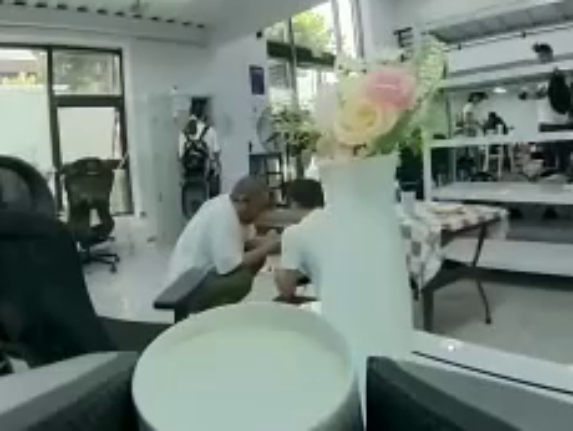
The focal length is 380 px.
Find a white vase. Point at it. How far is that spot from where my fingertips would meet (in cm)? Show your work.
Where the fingertips would meet: pixel (234, 353), depth ≈ 10.7 cm
White vase: pixel (364, 292), depth ≈ 32.9 cm
Forward = object depth − fingertip depth = 32.9 − 10.7 = 22.2 cm
Right of the fingertips ≈ 10.4 cm
Down from the fingertips ≈ 5.4 cm
Straight-line distance = √(forward² + right² + down²) = √(22.2² + 10.4² + 5.4²) = 25.1 cm
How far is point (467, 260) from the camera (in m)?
1.910
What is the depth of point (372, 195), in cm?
32.8
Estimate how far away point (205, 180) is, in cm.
459.0
